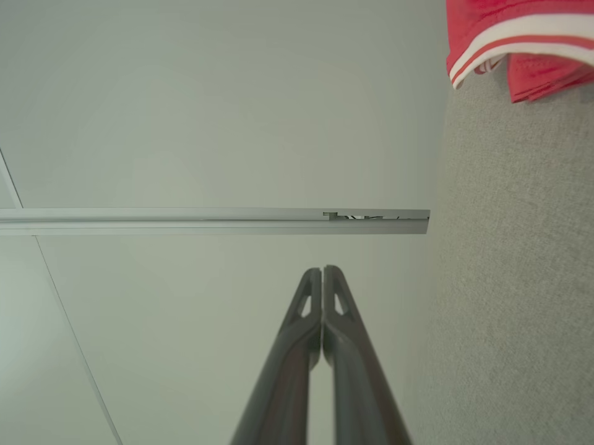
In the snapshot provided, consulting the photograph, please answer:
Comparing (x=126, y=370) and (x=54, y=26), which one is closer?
(x=54, y=26)

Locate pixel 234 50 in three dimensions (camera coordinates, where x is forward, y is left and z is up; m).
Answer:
(0.656, 0.128, 0.351)

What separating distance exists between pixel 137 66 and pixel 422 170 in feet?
2.168

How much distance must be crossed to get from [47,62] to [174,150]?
320mm

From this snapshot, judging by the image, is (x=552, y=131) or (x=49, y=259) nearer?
(x=552, y=131)

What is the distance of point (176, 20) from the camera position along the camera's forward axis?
649 millimetres

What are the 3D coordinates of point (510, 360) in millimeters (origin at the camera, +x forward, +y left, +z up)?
(197, -151, -98)

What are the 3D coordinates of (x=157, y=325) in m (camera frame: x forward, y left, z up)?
(0.927, 0.427, -0.314)

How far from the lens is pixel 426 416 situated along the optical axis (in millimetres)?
351

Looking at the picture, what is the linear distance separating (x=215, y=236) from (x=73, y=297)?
0.506 meters

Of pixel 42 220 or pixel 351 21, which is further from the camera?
pixel 42 220

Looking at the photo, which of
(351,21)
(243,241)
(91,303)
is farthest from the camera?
(91,303)

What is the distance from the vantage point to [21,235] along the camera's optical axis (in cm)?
87.0

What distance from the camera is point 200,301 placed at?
88.2cm

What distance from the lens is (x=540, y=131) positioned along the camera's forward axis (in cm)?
18.4

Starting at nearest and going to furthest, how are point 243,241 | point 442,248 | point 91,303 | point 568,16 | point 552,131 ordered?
point 568,16, point 552,131, point 442,248, point 243,241, point 91,303

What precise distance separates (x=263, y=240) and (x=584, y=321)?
70.0 cm

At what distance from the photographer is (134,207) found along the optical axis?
2.629 feet

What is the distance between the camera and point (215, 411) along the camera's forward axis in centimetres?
102.8

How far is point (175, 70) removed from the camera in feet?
2.239

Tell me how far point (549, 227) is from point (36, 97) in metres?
0.975

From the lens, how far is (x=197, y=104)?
0.700 meters

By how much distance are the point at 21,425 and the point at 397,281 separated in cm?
139.7
